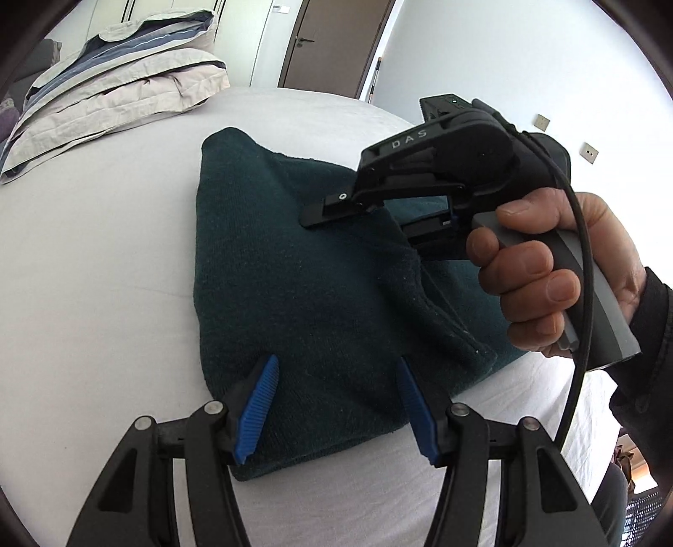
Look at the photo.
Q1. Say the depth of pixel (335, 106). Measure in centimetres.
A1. 76.1 cm

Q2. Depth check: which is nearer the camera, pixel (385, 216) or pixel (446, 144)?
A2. pixel (446, 144)

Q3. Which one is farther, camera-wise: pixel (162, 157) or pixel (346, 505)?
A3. pixel (162, 157)

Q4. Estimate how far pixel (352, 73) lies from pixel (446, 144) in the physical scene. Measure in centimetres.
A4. 289.0 cm

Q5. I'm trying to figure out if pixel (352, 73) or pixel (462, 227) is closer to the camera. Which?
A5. pixel (462, 227)

